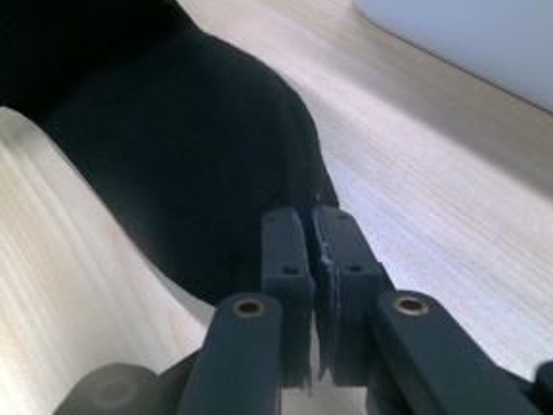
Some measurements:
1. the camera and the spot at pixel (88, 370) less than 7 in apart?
yes
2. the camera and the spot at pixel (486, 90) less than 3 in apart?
no
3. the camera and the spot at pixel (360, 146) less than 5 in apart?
no
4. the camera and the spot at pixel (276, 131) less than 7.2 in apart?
yes
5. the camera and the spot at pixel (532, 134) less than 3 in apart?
no
